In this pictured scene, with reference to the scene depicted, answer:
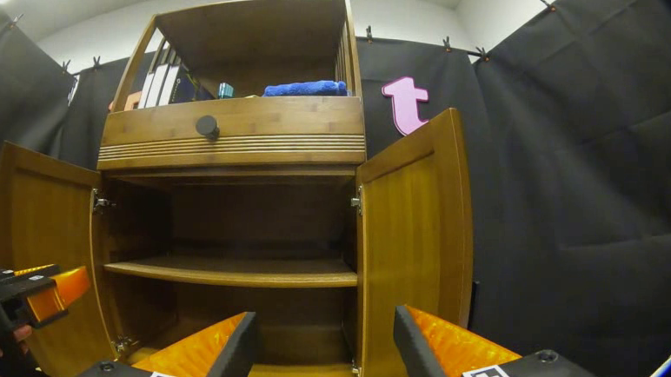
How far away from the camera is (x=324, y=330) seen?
2.591 ft

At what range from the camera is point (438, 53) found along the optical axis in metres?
1.17

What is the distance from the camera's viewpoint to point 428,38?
211.7 centimetres

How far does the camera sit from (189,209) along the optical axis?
0.81 metres

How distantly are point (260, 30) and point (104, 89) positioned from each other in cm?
79.9

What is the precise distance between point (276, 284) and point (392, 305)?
0.25 meters

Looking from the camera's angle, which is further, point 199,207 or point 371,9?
point 371,9

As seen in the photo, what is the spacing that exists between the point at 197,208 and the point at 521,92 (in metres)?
1.43

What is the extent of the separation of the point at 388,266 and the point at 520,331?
100.4 centimetres

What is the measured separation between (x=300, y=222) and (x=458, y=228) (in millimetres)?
700

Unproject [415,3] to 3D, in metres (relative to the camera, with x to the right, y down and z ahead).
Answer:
(0.864, -2.198, 2.215)

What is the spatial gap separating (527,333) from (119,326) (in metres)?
1.38

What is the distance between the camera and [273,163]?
1.610ft

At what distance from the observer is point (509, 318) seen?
2.898 feet

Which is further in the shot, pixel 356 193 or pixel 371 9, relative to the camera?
pixel 371 9

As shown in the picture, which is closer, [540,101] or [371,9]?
[540,101]

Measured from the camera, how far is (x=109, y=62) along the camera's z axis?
2.883ft

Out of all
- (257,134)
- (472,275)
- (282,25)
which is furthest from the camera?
(282,25)

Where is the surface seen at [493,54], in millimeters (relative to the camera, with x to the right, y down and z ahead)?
(834, -795, 1127)

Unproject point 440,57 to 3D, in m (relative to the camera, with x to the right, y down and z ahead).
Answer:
(0.523, -0.728, 1.165)

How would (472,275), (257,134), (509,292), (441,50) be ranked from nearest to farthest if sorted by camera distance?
(472,275), (257,134), (509,292), (441,50)

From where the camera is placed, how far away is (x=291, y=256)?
0.80m

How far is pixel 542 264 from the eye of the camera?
844 millimetres
